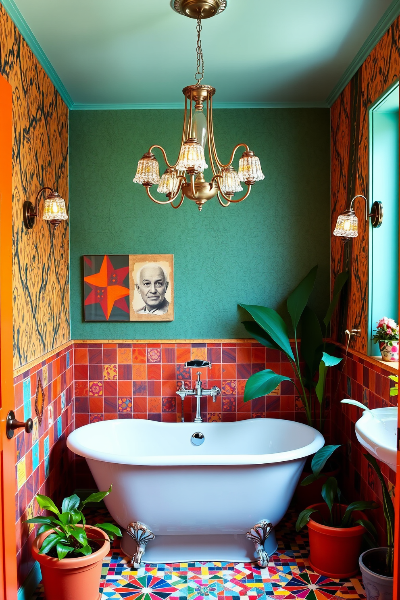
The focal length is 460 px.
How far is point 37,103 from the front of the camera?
248cm

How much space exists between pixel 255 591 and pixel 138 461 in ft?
2.78

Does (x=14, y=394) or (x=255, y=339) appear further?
(x=255, y=339)

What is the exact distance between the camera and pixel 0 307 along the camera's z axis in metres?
1.68

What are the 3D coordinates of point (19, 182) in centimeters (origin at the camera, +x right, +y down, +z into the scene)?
(-87, -57, 221)

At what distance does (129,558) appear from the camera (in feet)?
8.29

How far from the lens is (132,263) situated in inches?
127

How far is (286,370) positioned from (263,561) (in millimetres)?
1223

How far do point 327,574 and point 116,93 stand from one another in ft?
10.1

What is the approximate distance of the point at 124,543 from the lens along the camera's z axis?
8.55 ft

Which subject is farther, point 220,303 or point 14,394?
point 220,303

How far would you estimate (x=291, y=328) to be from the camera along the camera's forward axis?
326 centimetres

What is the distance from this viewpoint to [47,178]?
2.69 meters

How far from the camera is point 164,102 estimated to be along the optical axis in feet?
10.4

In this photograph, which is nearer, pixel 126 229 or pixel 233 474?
pixel 233 474

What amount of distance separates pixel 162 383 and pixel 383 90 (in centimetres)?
223

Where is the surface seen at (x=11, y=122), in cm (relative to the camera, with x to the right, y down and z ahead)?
(-75, -70, 183)

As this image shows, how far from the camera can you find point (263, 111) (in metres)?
3.21

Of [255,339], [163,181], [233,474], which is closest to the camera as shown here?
[163,181]

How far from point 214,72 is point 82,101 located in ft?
3.25

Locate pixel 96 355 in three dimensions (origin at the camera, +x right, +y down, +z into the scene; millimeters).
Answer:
(-730, 394, 3248)

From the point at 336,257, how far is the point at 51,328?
192cm

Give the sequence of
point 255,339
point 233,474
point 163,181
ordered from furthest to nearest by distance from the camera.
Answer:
1. point 255,339
2. point 233,474
3. point 163,181
